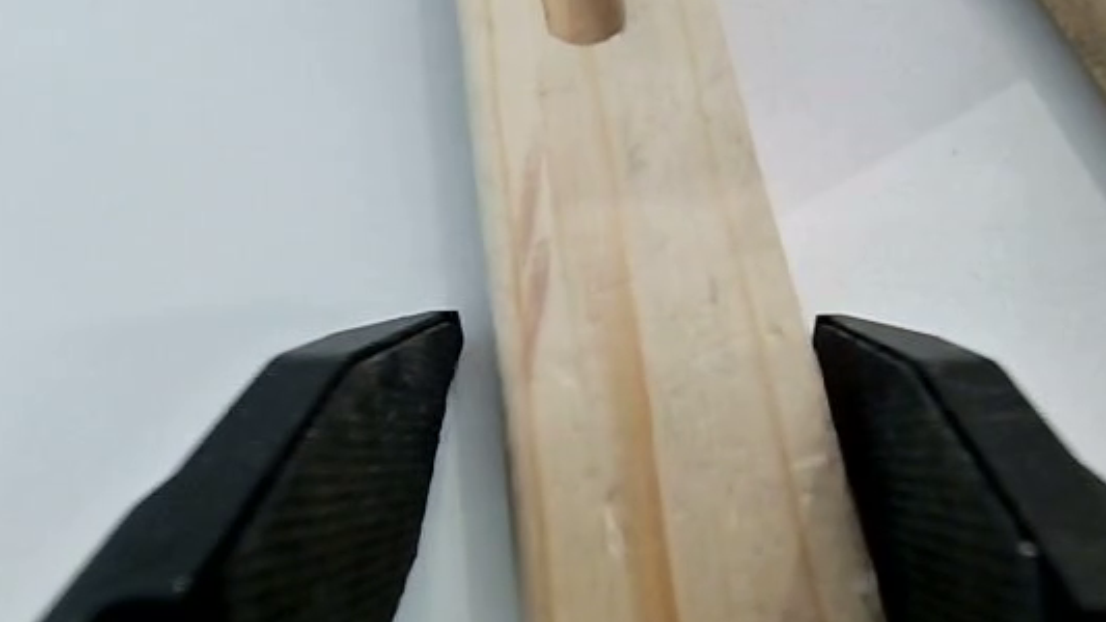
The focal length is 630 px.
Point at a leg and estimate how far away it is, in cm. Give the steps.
Position in the image: (611, 202)
Edges: (490, 273), (776, 228)
Apparent size = sqrt((776 - 490)**2 + (273 - 228)**2) = 290 px
Physical size ~ 4.0 cm
Distance from the camera = focal length * physical size / apparent size = 630 * 4.0 / 290 = 8.7 cm
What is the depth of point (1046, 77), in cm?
12.4
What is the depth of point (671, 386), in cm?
8.0
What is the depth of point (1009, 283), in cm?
10.8
